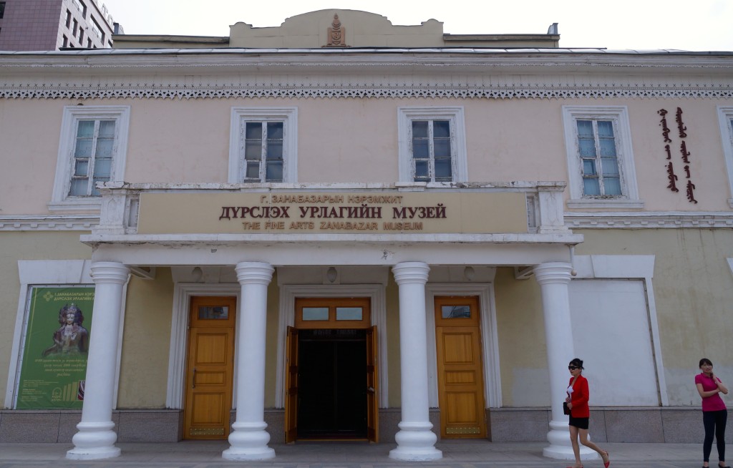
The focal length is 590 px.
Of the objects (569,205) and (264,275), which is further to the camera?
(569,205)

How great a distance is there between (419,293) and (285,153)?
465 cm

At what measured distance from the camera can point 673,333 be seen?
11.6 meters

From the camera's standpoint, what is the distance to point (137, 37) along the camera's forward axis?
1545cm

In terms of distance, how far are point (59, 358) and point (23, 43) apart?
4444 centimetres

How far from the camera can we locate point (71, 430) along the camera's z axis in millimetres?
10977

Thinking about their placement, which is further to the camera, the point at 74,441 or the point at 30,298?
the point at 30,298

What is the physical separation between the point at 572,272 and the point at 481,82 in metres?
4.93

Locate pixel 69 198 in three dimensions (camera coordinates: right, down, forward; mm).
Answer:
(-6110, -730, 12109)

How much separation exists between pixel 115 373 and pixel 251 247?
3.76 metres

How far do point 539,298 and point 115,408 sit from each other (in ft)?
27.8

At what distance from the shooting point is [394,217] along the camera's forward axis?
9789mm

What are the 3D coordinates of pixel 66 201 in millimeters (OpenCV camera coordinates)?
(-6140, -666, 12023)

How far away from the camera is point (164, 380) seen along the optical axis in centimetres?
1127

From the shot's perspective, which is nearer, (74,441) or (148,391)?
(74,441)

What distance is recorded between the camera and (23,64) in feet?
41.0

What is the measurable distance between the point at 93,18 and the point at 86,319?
52243 millimetres

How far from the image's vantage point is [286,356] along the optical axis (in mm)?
11102

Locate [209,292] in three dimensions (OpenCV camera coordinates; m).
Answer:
(-3.15, 1.17, 11.77)

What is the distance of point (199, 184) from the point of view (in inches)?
391

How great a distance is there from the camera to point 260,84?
41.6 ft
